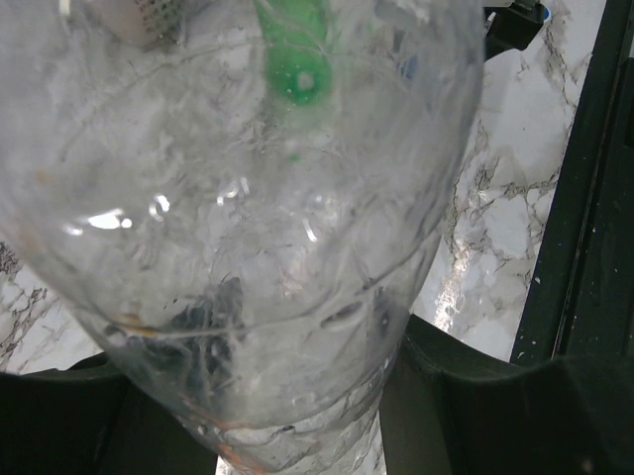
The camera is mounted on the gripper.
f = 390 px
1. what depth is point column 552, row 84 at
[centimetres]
Point column 552, row 84 appears at a camera distance of 37.9 centimetres.
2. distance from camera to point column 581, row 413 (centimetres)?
Relative to the camera, point column 581, row 413 sits at a depth of 3.4 centimetres.
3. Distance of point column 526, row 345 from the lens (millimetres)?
Measured from the camera, point column 526, row 345 is 300 millimetres away.
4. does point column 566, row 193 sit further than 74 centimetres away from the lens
no
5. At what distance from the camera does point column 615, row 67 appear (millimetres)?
In this image, the depth of point column 615, row 67 is roughly 392 millimetres.
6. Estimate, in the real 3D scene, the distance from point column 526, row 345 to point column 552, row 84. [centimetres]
The distance from point column 526, row 345 to point column 552, row 84 is 25.9 centimetres.
